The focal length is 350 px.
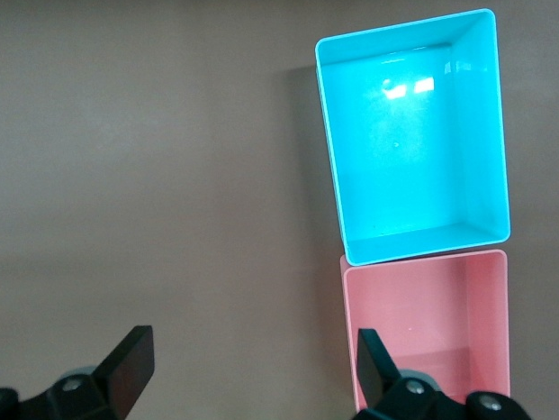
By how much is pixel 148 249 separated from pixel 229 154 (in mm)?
218

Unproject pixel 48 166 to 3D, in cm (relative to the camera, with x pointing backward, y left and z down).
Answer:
(-59.4, 39.7, -7.5)

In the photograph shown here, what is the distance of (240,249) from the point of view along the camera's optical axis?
2.001 ft

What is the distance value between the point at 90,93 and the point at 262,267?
412 millimetres

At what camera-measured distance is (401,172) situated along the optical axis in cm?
59.6

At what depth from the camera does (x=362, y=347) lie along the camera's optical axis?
0.14 m

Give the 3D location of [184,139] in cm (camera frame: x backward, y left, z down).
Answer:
(-58.7, 16.1, -11.9)

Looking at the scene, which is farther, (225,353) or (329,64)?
(225,353)

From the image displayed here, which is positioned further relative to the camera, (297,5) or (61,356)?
(61,356)

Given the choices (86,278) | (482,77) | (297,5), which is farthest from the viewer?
(86,278)

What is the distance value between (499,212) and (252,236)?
0.39m

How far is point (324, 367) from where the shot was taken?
63.5 centimetres

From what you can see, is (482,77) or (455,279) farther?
(455,279)

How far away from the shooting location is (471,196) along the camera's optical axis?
1.895 ft

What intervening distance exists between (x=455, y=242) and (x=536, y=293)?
23.1 centimetres

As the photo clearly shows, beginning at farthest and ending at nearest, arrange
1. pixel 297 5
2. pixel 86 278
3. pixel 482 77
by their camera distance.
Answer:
pixel 86 278
pixel 297 5
pixel 482 77

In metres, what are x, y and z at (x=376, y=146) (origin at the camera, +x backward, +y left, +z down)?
(-0.589, -0.165, -0.108)

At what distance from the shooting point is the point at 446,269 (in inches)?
23.65

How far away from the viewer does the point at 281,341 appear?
628 millimetres

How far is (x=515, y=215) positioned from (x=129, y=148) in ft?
2.20

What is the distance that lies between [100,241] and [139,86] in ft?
0.90

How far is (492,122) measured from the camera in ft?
1.62

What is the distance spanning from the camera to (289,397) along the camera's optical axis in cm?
64.3
